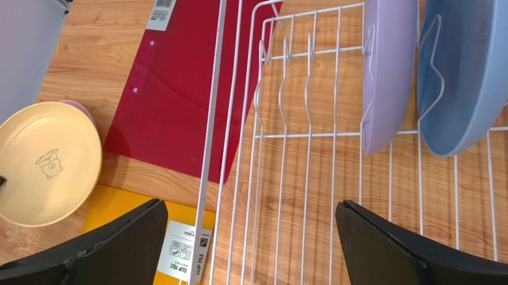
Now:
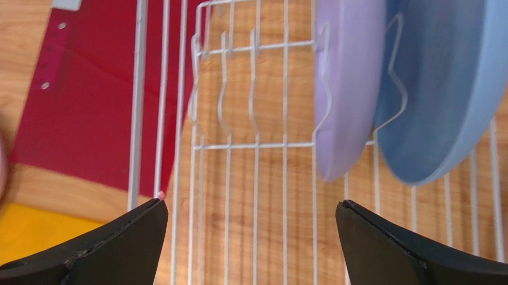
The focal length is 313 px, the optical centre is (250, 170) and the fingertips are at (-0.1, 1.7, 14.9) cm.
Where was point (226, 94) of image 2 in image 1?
[284, 94]
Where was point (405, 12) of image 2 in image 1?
[446, 11]
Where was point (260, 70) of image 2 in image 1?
[315, 73]
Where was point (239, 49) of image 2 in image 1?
[297, 54]
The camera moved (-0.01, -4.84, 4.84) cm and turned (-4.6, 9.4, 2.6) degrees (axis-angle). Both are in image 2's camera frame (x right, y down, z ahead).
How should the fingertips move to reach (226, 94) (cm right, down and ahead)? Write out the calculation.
In image 1: (284, 94)
Lens distortion: small
Without the rotation = (284, 94) rotated by (4.6, -9.4, -2.6) degrees = (229, 67)
Parallax in y = 67 - 94 = -27 px
Pixels from centre = 67 - 170 = -103 px
Depth = (focal length · move down - pixels from centre · move ahead) / parallax = (313 · (-4.84) - (-103) · 4.84) / (-27) = (-1514.92 - (-498.52)) / (-27) = -1016.4 / (-27) = 37.6 cm
Right of the camera = (x - centre x) · depth / focal length = (226 - 250) · 37.6 / 313 = -2.9 cm
Down from the camera = (y - centre y) · depth / focal length = (94 - 170) · 37.6 / 313 = -9.1 cm
Offset = (right, down, depth) - fingertips = (-2.9, -9.1, 37.6) - (-0.1, 1.7, 14.9) = (-2.8, -10.8, 22.7) cm
Would the fingertips close on that exact spot? no
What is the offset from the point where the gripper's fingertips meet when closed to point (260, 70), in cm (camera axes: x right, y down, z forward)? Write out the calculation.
In image 1: (315, 73)
Lens distortion: small
Without the rotation = (315, 73) rotated by (4.6, -9.4, -2.6) degrees = (259, 45)
Parallax in y = 45 - 70 = -25 px
Pixels from centre = 45 - 170 = -125 px
Depth = (focal length · move down - pixels from centre · move ahead) / parallax = (313 · (-4.84) - (-125) · 4.84) / (-25) = (-1514.92 - (-605)) / (-25) = -909.92 / (-25) = 36.4 cm
Right of the camera = (x - centre x) · depth / focal length = (260 - 250) · 36.4 / 313 = 1.2 cm
Down from the camera = (y - centre y) · depth / focal length = (70 - 170) · 36.4 / 313 = -11.6 cm
Offset = (right, down, depth) - fingertips = (1.2, -11.6, 36.4) - (-0.1, 1.7, 14.9) = (1.3, -13.3, 21.5) cm
Would the fingertips close on that exact spot? no
